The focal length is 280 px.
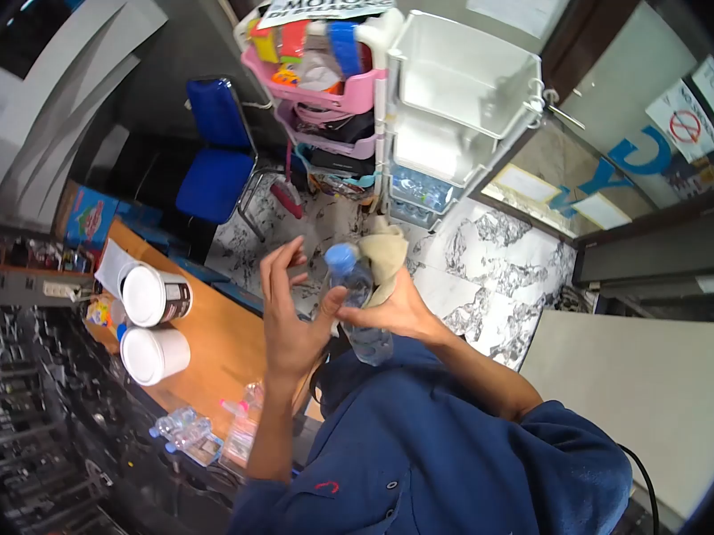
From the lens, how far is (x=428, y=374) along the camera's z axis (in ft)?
1.496

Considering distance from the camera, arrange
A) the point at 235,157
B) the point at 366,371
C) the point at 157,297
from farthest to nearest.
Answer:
the point at 235,157 > the point at 157,297 > the point at 366,371

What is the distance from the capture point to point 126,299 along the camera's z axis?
68.5 centimetres

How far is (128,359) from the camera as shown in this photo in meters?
0.697

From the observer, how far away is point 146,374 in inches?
26.16

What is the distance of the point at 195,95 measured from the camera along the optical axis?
106.3cm

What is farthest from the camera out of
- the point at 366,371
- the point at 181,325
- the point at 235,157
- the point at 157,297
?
the point at 235,157

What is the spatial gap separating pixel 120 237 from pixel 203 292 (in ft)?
2.251

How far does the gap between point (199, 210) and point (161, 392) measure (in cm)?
96.6

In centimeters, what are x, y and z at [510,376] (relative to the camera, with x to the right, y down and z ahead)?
(23.8, 16.8, 35.4)

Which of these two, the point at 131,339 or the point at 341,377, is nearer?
the point at 341,377

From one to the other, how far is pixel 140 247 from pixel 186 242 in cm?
97.6

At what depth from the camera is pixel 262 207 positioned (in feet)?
5.890

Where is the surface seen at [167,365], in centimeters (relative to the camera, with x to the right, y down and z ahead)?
(-62.3, 32.4, 71.2)

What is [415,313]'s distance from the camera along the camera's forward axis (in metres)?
0.346

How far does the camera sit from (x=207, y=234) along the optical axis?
183.1cm

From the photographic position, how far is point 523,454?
0.191 m

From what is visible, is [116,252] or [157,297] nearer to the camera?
[157,297]

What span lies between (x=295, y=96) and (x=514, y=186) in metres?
1.117

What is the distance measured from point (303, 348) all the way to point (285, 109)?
2.978ft

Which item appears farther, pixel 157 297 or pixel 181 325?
pixel 181 325

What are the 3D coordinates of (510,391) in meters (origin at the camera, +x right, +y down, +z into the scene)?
(0.238, 0.189, 0.344)

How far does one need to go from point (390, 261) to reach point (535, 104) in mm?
489
